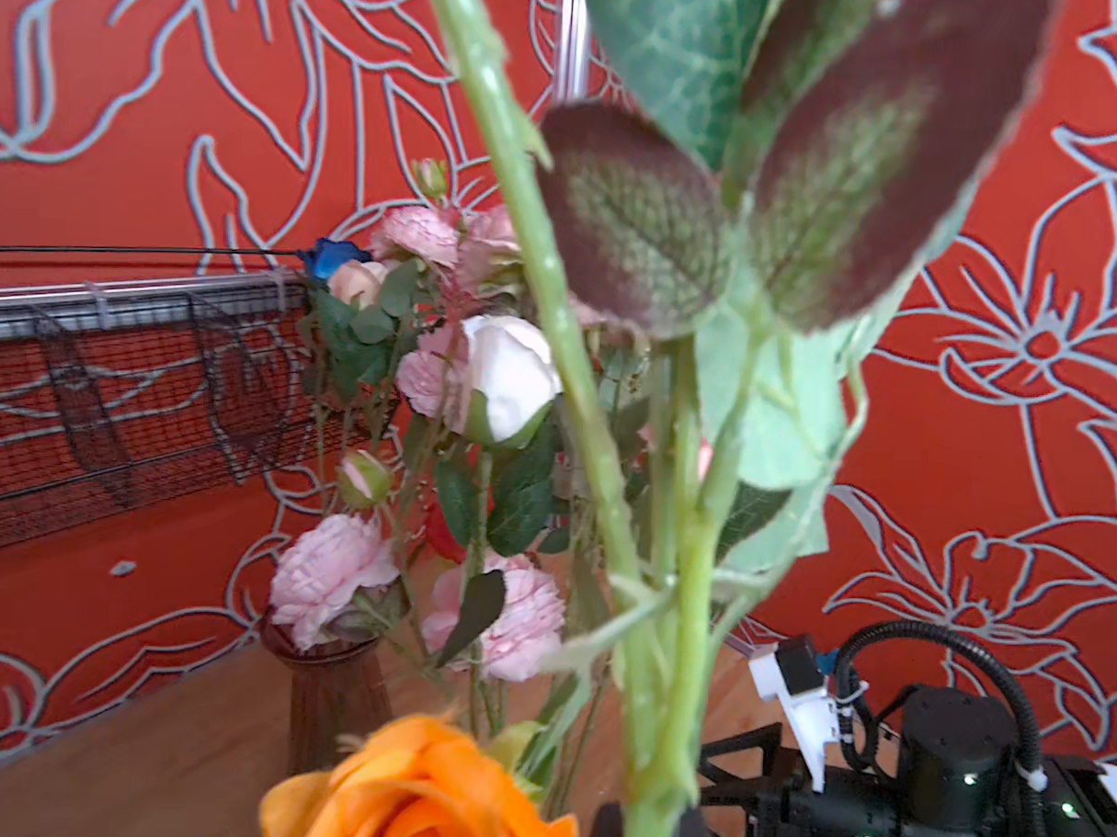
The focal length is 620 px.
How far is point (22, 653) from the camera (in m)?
0.582
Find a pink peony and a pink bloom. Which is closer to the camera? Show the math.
Pink peony: at (343, 558), depth ≈ 34.3 cm
Pink bloom: at (416, 229), depth ≈ 51.2 cm
Depths: 34.3 < 51.2
Answer: pink peony
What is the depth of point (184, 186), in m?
0.550
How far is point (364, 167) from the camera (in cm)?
67.2
